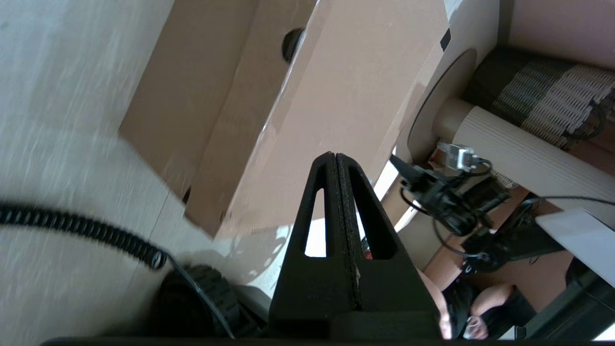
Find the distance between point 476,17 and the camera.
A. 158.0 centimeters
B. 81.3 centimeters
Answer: B.
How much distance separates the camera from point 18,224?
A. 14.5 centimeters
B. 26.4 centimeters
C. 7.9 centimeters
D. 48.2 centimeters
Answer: B.
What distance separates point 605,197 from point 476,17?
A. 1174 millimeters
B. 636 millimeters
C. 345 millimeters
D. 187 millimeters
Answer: B.
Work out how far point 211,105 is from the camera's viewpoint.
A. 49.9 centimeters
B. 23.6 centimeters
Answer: B.
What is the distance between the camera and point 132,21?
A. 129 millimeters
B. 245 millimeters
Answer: B.
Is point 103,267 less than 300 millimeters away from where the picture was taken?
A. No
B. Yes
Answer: A.
